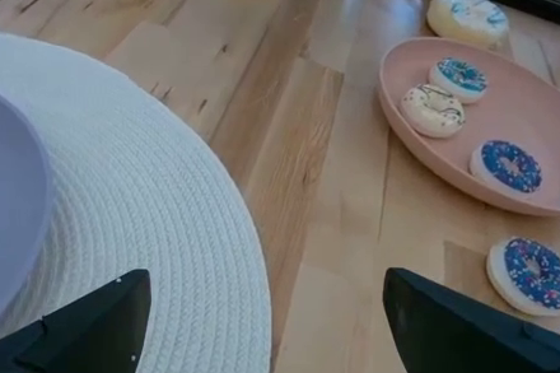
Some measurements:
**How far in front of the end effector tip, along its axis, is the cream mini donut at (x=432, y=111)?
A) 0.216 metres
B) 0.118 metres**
A

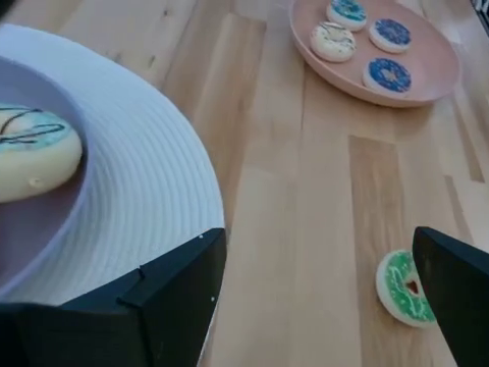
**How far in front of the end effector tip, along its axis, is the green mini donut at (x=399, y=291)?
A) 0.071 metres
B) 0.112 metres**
A

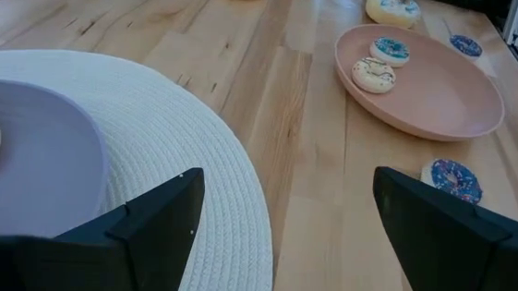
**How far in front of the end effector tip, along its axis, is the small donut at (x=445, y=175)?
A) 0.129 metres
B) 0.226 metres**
A

